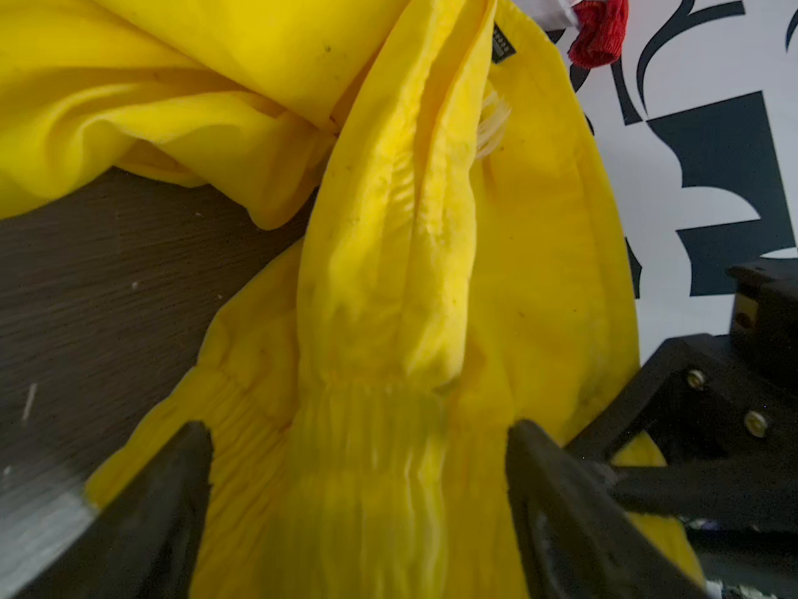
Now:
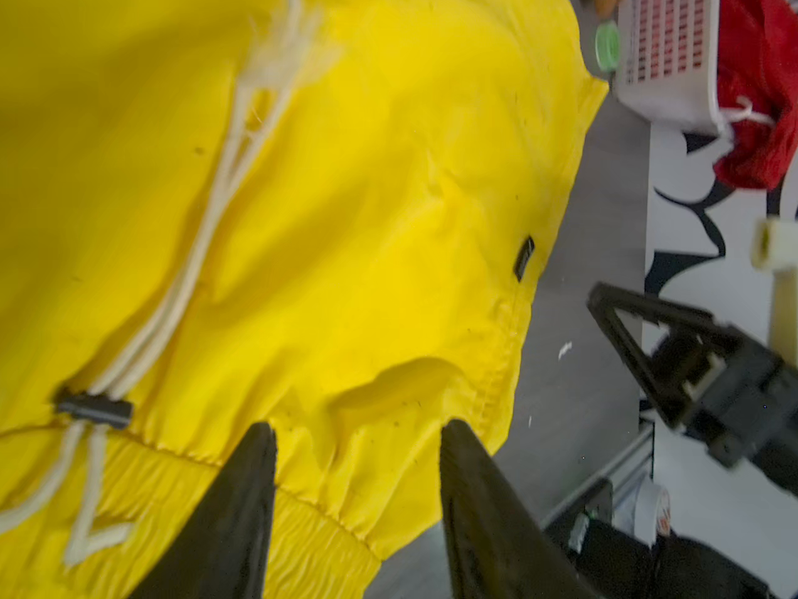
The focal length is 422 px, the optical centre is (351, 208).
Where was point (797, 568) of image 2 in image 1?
hidden
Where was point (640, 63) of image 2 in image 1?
out of view
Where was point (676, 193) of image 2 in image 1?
hidden
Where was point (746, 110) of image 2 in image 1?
out of view
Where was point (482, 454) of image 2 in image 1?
on the gripper
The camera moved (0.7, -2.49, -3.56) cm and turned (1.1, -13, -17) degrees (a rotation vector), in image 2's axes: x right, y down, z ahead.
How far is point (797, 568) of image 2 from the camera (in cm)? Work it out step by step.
Same point in image 1: hidden, so can't triangulate
Depth by eye ≈ 56.0 cm
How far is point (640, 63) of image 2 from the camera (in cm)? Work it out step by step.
Same point in image 1: out of view, so can't triangulate
Depth by eye ≈ 49.3 cm
